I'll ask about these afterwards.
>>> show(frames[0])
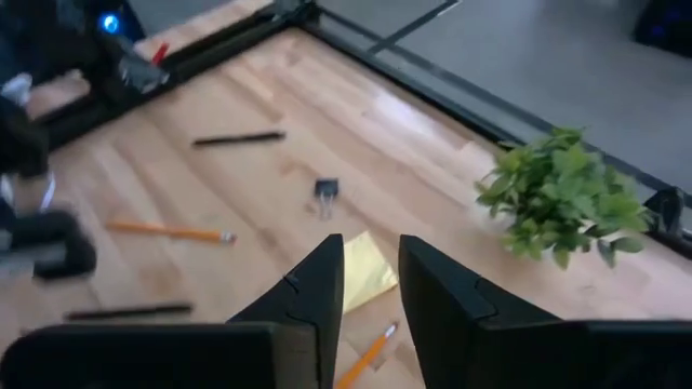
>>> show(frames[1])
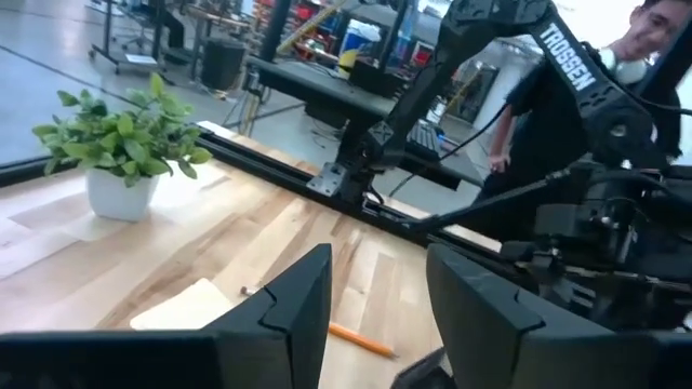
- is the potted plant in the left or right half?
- Left.
